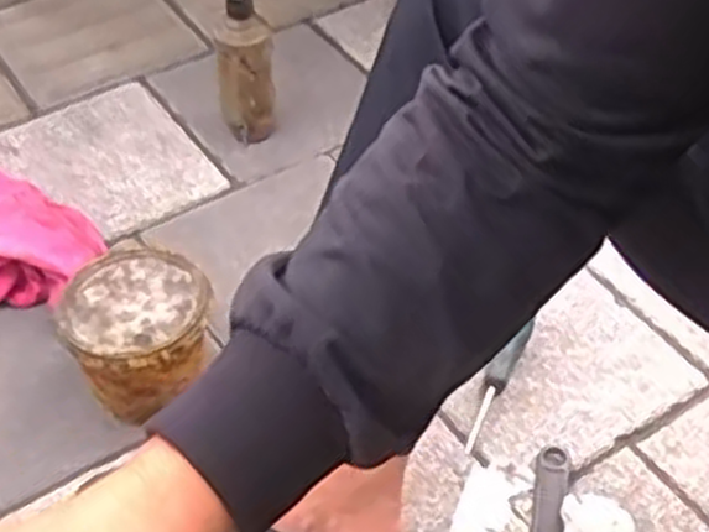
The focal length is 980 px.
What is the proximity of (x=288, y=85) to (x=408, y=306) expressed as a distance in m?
0.99

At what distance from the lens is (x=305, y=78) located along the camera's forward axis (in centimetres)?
134.6

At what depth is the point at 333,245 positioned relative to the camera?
39.2cm

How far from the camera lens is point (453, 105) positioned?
1.280 ft

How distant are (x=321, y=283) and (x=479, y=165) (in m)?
0.08

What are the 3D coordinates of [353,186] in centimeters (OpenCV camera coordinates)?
(0.0, -3.3, 40.4)

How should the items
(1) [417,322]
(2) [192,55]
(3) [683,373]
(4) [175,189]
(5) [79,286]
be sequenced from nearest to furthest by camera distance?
(1) [417,322]
(5) [79,286]
(3) [683,373]
(4) [175,189]
(2) [192,55]

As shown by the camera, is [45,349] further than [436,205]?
Yes

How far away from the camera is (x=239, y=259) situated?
1.08 meters

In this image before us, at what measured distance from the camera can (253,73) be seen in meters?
1.10

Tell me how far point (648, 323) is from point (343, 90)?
569mm

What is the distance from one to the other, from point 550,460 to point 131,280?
0.41 meters

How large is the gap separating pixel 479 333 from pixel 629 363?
59.7 centimetres

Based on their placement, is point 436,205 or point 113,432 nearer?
point 436,205

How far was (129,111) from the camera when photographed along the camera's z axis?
121.9 cm

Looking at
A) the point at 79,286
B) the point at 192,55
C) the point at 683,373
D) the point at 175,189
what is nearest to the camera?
the point at 79,286

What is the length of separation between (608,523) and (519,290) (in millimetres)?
456

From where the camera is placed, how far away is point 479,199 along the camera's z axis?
1.265ft

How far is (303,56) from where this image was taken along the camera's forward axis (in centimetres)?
134.8

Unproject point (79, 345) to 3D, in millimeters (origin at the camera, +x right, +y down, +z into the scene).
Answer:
(-232, 68, 835)

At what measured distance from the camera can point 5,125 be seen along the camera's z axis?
1200 mm

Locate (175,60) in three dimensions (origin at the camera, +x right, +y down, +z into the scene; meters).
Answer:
(-0.234, -0.269, 1.294)
